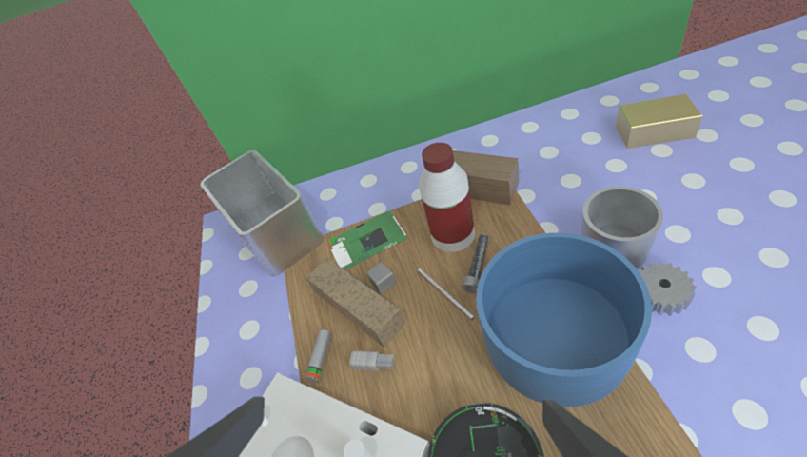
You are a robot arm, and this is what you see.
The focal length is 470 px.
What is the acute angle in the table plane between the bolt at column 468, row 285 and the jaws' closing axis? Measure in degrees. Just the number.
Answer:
72
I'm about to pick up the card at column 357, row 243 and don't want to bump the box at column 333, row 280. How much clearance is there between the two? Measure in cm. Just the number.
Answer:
0.6
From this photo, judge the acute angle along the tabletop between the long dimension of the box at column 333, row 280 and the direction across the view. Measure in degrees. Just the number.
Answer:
43
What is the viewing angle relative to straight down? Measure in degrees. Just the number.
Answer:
42
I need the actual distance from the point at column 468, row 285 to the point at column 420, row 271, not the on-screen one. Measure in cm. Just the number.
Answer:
6.1
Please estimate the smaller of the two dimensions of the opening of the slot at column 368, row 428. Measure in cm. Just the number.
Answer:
0.9
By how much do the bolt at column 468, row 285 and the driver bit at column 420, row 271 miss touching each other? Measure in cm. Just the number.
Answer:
1.3
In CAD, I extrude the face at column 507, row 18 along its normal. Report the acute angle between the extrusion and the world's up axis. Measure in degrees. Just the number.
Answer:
90
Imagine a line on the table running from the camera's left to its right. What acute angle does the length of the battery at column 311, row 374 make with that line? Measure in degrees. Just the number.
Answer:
80
